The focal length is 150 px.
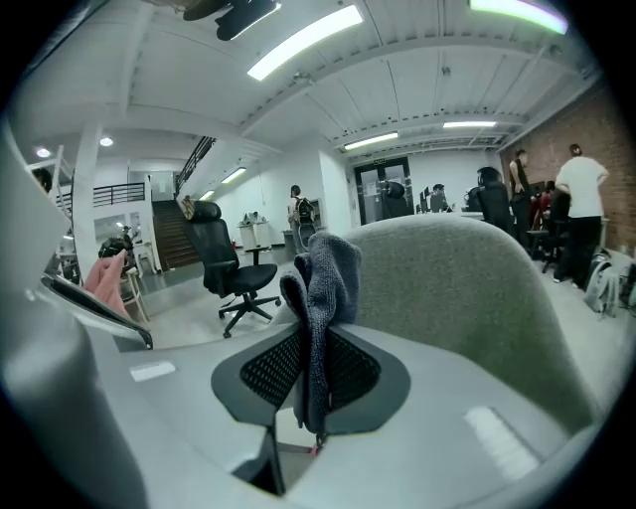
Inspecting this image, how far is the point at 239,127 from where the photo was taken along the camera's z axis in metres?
2.16

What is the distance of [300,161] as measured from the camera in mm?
3085

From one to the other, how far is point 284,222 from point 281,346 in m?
3.69

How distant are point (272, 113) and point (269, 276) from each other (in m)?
2.43

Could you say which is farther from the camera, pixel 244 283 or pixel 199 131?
pixel 199 131

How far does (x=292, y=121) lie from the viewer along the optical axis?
7.782ft

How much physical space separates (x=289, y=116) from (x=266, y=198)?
6.861ft

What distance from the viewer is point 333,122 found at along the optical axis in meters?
2.55

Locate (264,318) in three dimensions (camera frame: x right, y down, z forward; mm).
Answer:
(-462, 641, 1274)

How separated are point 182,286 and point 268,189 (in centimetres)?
299.5

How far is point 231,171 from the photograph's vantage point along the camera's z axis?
12.905 ft

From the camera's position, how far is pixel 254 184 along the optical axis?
3.94 metres

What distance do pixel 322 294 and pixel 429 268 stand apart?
0.410ft

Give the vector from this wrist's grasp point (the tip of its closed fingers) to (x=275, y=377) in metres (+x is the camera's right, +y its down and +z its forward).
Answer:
(-0.016, 0.021, -0.037)

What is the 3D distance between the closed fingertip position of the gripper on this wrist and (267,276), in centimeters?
115.0

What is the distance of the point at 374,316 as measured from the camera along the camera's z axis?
16.4 centimetres

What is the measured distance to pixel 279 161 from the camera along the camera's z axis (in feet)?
11.01

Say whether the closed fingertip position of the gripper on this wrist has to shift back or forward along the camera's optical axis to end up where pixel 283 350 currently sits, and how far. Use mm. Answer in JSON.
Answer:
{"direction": "back", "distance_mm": 29}

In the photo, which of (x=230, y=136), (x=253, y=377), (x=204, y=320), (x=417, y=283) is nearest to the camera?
(x=253, y=377)

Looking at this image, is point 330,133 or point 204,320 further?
point 330,133

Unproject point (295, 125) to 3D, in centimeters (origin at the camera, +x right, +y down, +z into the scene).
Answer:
(-39.0, -248.0, 251.5)

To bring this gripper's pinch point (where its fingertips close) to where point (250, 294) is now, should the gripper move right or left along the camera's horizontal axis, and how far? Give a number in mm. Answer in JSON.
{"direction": "left", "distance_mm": 554}

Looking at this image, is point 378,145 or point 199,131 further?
point 378,145

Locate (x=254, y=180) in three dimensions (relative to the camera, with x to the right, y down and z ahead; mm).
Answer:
(-1720, -1962, 3917)

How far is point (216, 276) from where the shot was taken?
94.3 cm

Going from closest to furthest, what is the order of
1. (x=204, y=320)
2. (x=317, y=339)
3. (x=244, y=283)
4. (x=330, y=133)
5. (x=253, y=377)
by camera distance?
1. (x=253, y=377)
2. (x=317, y=339)
3. (x=244, y=283)
4. (x=204, y=320)
5. (x=330, y=133)

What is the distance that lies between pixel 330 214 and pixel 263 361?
127.60 inches
